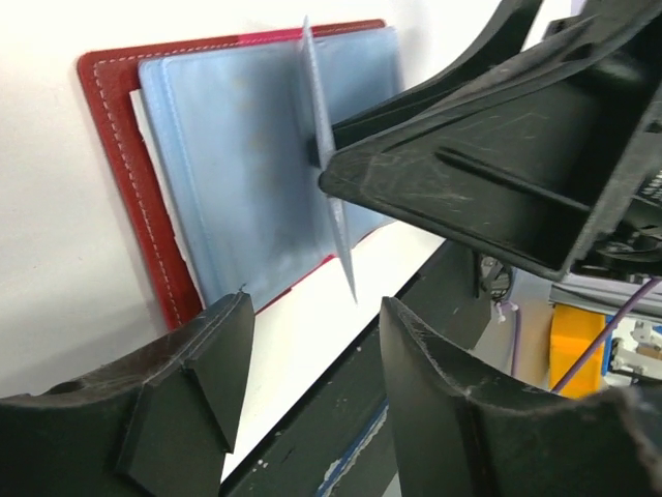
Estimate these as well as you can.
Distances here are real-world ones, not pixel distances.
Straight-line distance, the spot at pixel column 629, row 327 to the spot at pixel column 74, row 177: 1.512 m.
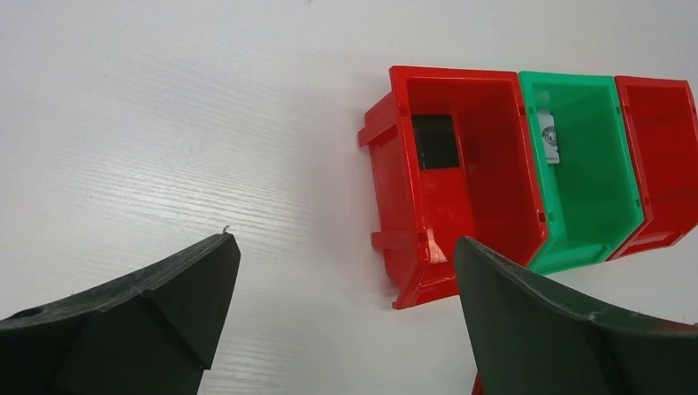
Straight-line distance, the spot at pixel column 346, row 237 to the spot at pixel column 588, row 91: 0.273 m.
